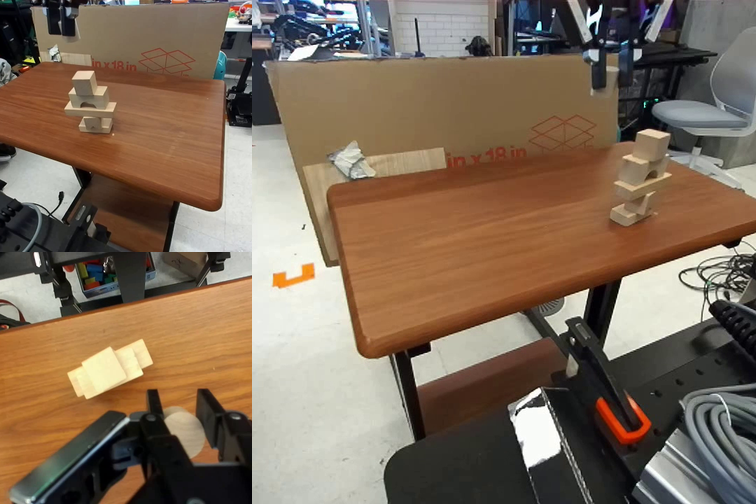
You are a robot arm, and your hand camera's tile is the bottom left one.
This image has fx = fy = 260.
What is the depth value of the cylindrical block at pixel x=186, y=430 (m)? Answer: 0.153 metres.
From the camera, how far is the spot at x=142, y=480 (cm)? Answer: 34.8 centimetres.
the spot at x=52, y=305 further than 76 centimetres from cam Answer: Yes.
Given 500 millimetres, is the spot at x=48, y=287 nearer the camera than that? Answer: No.
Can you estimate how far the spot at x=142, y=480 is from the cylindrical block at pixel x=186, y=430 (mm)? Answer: 223 millimetres.
